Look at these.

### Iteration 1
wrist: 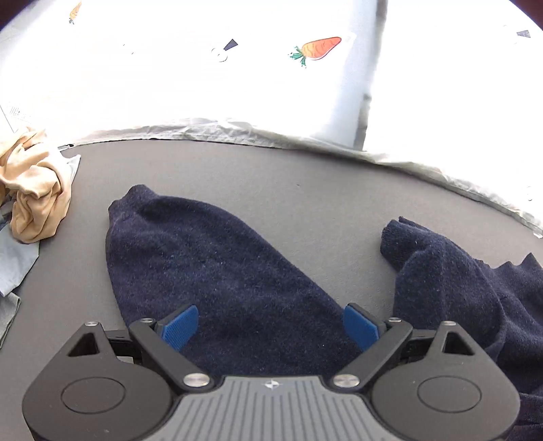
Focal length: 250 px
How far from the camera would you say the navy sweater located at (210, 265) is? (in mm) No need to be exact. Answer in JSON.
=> {"estimate_mm": 254}

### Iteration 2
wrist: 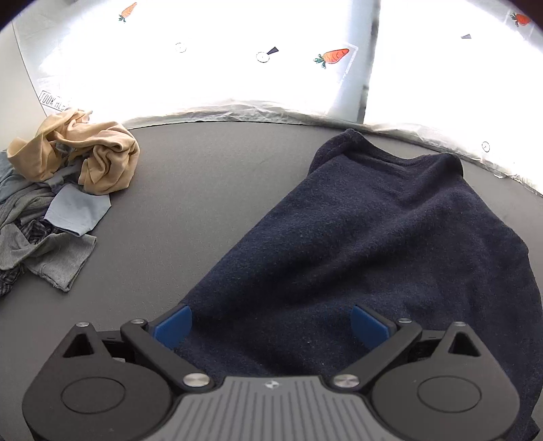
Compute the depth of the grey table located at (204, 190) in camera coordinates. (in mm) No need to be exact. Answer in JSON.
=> {"estimate_mm": 386}
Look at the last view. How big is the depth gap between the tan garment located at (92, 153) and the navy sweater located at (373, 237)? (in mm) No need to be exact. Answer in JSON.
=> {"estimate_mm": 71}
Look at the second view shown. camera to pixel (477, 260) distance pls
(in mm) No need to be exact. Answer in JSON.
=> {"estimate_mm": 273}
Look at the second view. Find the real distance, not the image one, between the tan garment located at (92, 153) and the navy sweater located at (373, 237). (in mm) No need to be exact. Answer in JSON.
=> {"estimate_mm": 464}
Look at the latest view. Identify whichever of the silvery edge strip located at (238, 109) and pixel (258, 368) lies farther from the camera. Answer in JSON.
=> {"estimate": "silvery edge strip located at (238, 109)"}
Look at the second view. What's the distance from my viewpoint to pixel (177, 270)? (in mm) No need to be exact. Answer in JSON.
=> {"estimate_mm": 297}
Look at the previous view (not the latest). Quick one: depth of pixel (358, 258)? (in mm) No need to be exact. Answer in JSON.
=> {"estimate_mm": 270}
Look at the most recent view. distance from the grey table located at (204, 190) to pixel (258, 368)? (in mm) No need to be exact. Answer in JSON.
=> {"estimate_mm": 281}
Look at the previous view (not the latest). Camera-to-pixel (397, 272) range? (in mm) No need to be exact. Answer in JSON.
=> {"estimate_mm": 255}
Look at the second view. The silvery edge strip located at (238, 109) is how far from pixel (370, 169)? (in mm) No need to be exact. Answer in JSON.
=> {"estimate_mm": 340}
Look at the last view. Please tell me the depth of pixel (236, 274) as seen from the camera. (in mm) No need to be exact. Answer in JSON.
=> {"estimate_mm": 235}
